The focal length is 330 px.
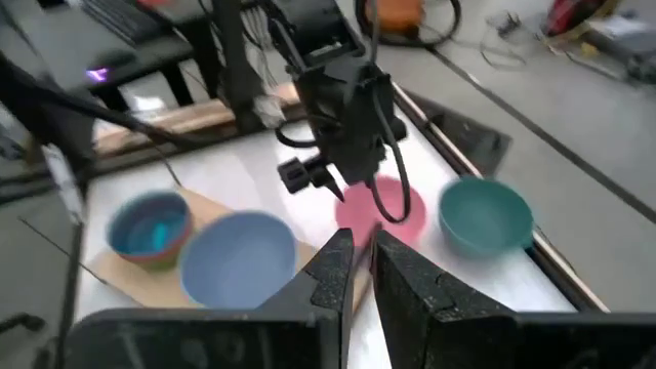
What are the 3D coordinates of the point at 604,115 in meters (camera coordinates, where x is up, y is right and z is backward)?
(0.528, 2.039, -2.435)

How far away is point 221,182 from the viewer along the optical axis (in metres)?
0.685

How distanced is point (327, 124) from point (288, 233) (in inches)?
6.30

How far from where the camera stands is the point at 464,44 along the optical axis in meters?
3.133

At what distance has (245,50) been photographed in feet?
2.089

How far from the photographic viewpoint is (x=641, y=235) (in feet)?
5.810

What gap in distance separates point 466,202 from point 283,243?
1.180 ft

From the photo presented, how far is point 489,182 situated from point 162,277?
57.5 centimetres

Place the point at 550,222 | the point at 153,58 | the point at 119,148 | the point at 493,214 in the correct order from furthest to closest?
the point at 550,222 → the point at 153,58 → the point at 119,148 → the point at 493,214

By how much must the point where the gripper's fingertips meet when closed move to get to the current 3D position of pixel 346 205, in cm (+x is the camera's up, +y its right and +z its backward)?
(-1.7, 1.9, -48.9)

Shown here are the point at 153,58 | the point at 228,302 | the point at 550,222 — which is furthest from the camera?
the point at 550,222

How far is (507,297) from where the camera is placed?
525mm

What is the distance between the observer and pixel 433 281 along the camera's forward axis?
0.069 m

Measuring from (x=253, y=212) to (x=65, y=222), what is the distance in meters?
0.420

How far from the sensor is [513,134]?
7.609 ft

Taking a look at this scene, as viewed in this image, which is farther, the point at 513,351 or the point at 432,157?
the point at 432,157

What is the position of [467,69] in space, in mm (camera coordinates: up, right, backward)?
(1024, 1202, -2878)

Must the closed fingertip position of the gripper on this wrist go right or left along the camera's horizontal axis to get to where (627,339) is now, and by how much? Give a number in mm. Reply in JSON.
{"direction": "right", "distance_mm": 20}

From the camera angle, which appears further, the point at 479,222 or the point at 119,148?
the point at 119,148

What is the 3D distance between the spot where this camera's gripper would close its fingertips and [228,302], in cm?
36.9

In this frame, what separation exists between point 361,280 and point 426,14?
12.305 ft

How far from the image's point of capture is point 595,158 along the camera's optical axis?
216.0 centimetres

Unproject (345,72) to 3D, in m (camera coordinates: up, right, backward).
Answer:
(0.113, 0.015, -0.327)

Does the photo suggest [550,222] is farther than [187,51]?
Yes

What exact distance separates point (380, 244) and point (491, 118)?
105.57 inches

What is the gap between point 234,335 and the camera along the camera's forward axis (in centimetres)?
3.4

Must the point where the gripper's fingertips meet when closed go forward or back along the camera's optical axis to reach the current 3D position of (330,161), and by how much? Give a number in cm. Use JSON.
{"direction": "forward", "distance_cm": 34.8}
